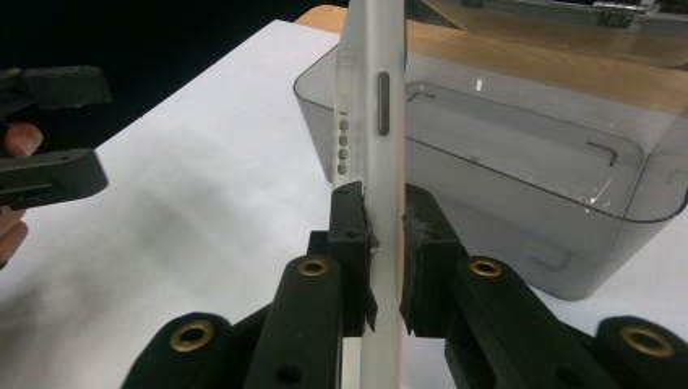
[INFO] the spot at pixel column 185, row 179/the phone near column 369, row 122 closer to camera: The phone near column 369, row 122
[INFO] the spot at pixel column 476, row 70 distance from lens: 0.381 metres
[INFO] depth to the spot at pixel column 609, row 287: 0.227 metres
[INFO] distance from the phone near column 369, row 122 to the spot at pixel column 176, row 258: 0.272 metres
[INFO] depth order the spot at pixel column 599, row 112 vs the spot at pixel column 346, row 91 - farther: The spot at pixel column 599, row 112
[INFO] distance from camera to the spot at pixel column 176, row 258: 0.303 metres
[INFO] est. distance the spot at pixel column 609, row 287 to the spot at pixel column 273, row 36: 0.488 metres
[INFO] the spot at pixel column 273, row 36 camera range: 0.509 metres
